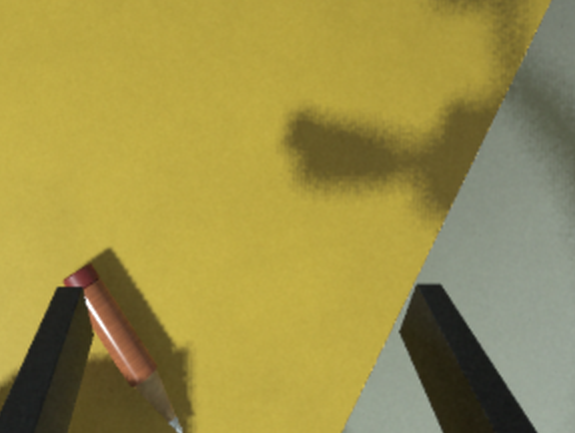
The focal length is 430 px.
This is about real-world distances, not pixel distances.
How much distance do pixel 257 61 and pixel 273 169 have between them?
0.247ft

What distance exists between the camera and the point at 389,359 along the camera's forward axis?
87.0 cm

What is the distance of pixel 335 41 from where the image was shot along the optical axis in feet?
1.009

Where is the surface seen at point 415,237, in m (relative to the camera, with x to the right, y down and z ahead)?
(0.086, 0.013, 0.317)

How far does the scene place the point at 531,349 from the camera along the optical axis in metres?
0.659

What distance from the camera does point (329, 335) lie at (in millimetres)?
284

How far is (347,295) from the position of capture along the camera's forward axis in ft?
0.957

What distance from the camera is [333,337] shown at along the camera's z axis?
0.285 meters

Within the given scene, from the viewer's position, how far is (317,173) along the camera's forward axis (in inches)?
11.48

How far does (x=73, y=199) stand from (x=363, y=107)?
206 mm

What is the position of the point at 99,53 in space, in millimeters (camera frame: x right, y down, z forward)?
(-116, -101, 240)

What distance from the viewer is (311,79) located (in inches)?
11.68

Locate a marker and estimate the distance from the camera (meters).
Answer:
(123, 341), 0.219 meters
